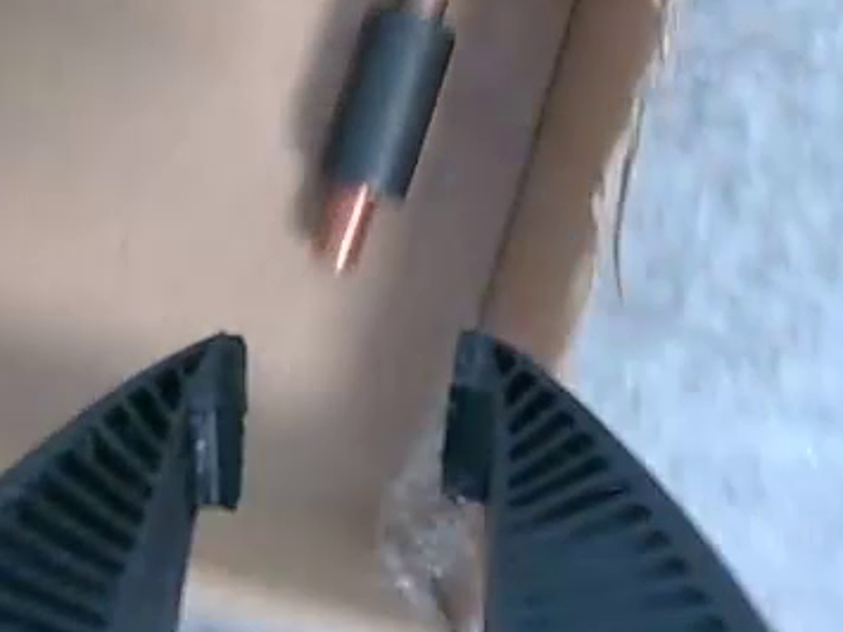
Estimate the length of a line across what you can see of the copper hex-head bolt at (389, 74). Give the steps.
Real size ≈ 1.5 cm
Opposite edges: (357, 64), (437, 89)
Apparent size = √((437 − 357)² + (89 − 64)²) = 84 px
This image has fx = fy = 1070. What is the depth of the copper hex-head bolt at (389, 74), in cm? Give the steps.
Distance = focal length × real size / apparent size = 1070 × 1.5 / 84 = 19.1 cm
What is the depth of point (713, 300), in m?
0.214
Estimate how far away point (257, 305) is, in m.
0.210
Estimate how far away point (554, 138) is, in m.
0.197
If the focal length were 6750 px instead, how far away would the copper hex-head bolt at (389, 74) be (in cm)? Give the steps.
Distance = focal length × real size / apparent size = 6750 × 1.5 / 84 = 120.5 cm
